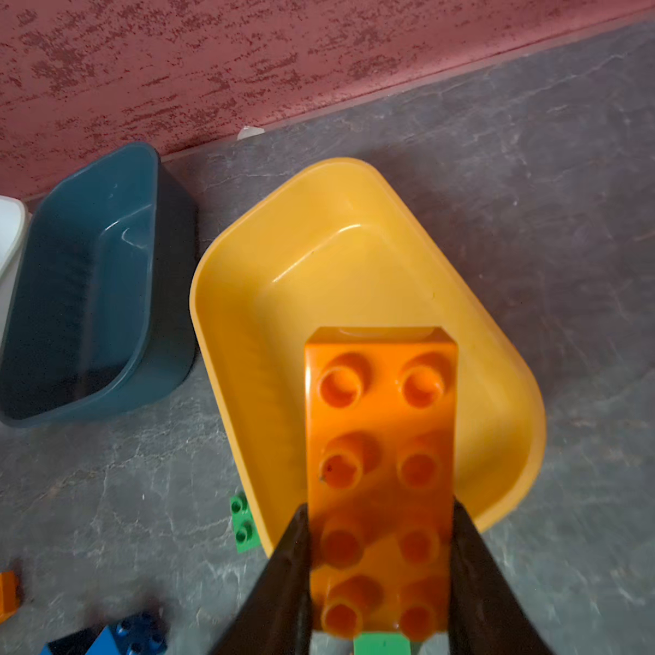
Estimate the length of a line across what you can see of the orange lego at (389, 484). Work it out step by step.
Actual span ≈ 3.1 cm
Edge pixels: (307, 484), (452, 484)
Apparent span = 452 - 307 = 145 px
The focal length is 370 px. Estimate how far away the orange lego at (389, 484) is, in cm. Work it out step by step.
Depth = focal length · actual span / apparent span = 370 · 3.1 / 145 = 7.9 cm
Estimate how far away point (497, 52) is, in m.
0.361
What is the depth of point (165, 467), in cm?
30.8
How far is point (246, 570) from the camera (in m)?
0.259
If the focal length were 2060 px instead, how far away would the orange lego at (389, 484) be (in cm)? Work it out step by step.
Depth = focal length · actual span / apparent span = 2060 · 3.1 / 145 = 44.0 cm
